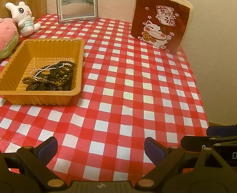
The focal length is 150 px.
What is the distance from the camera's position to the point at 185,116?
1.264 feet

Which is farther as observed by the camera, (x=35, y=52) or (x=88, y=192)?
(x=35, y=52)

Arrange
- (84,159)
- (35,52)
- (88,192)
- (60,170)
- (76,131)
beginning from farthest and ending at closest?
(35,52) → (76,131) → (84,159) → (60,170) → (88,192)

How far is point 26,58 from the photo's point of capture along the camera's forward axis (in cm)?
42.5

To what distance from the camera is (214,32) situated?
754 millimetres

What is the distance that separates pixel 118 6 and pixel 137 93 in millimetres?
605

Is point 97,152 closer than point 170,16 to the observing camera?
Yes

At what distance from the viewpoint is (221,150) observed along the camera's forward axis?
0.114 metres

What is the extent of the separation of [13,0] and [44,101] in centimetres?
56.0

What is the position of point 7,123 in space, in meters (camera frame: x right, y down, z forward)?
(-0.248, 0.060, 0.278)

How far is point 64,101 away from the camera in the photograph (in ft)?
1.074

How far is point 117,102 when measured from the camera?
1.257 ft

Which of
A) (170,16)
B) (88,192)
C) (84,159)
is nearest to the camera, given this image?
(88,192)

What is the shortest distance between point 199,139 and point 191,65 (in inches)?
35.93

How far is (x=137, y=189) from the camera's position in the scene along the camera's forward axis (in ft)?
0.187

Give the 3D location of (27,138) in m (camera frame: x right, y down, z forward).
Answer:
(-0.185, 0.085, 0.268)

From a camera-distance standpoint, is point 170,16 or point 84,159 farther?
point 170,16

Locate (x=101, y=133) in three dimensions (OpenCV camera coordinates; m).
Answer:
(-0.036, 0.076, 0.313)

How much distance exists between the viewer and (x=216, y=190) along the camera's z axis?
0.152 ft

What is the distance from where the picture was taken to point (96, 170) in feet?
0.834

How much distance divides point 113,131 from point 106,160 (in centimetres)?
6.8

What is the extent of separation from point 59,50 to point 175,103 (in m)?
0.398

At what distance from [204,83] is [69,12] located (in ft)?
3.265
